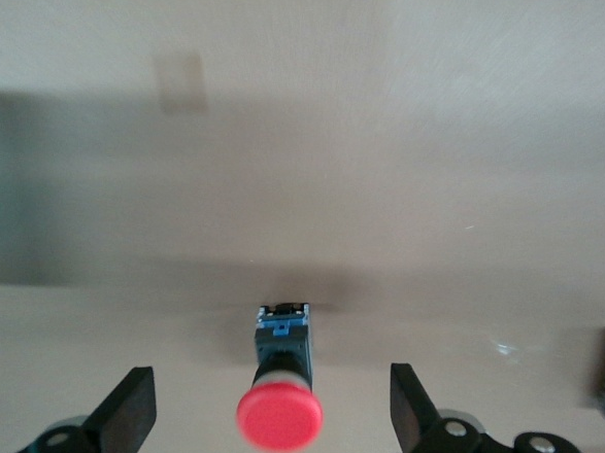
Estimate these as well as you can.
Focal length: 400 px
[request] How distant is the spot at (333, 369) from the red button at (279, 415)?
[reply] Looks like 8.8 cm.
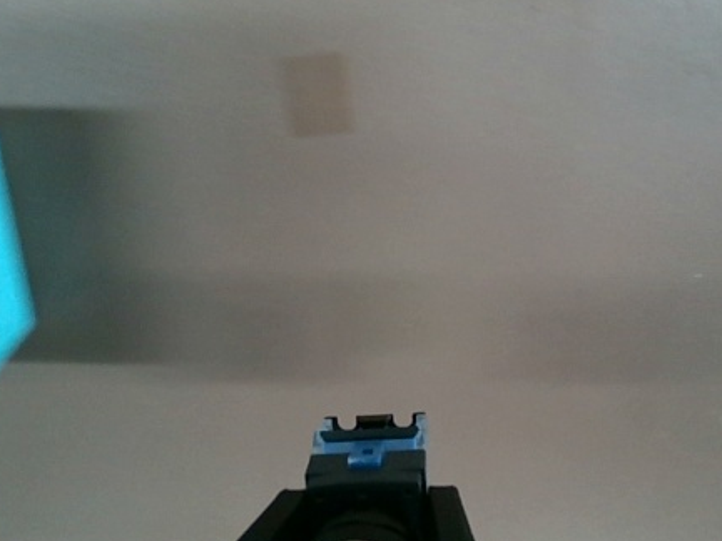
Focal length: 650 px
[request] How distant is the spot at (520, 249) from the spot at (565, 116)?
[reply] Looks like 5.6 cm.
